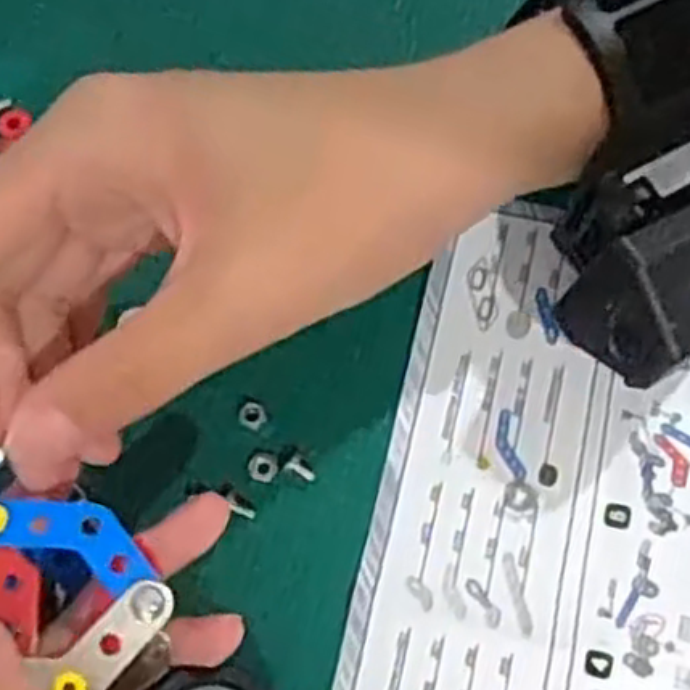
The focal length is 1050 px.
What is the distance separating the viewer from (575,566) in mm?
256

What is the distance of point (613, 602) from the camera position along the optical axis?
0.827 feet

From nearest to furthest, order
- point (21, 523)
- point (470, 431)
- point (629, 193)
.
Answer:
1. point (21, 523)
2. point (629, 193)
3. point (470, 431)

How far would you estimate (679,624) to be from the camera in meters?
0.248

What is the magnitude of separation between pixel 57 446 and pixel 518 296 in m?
0.131

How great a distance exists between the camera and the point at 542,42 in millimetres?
227

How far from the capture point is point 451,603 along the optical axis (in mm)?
253

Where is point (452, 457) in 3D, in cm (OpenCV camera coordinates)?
(2.7, 2.8, 26.8)

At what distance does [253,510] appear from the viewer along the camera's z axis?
0.863ft

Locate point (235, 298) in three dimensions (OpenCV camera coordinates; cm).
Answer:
(-2.2, -0.9, 21.0)

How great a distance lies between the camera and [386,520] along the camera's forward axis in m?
0.263

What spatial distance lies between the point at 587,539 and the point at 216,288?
11.4 centimetres

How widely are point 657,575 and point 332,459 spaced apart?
3.24 inches

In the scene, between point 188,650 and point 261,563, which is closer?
point 188,650

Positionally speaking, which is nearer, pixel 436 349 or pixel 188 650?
pixel 188 650

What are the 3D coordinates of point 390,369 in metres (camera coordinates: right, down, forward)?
(0.012, 0.006, 0.280)

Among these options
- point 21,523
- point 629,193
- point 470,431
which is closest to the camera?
point 21,523

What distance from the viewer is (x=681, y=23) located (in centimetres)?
23.6

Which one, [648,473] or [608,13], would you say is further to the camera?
[648,473]

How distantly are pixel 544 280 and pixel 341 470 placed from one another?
74 millimetres

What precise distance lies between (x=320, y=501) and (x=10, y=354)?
88mm

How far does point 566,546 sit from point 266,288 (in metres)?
0.103

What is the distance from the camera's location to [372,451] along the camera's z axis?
10.80 inches
